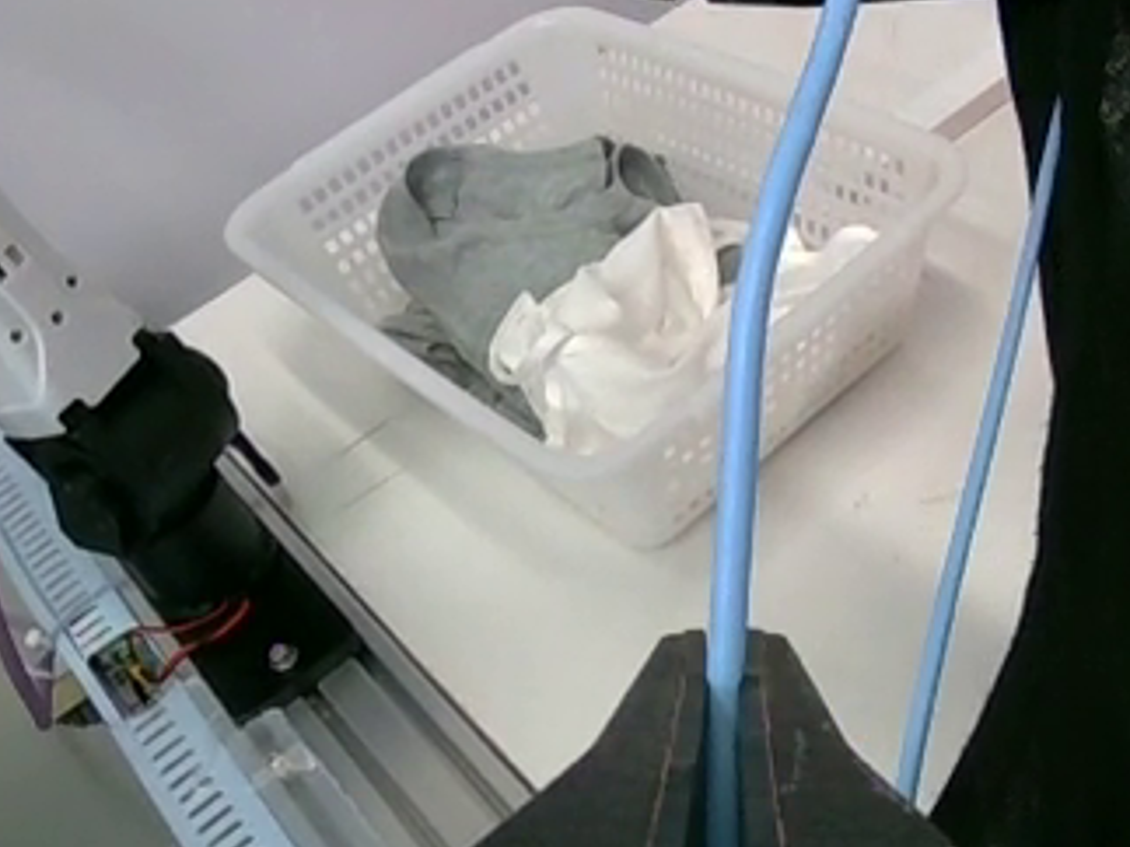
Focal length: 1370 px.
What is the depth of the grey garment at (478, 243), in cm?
74.1
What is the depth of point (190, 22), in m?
0.859
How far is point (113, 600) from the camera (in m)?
0.717
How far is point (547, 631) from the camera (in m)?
0.645
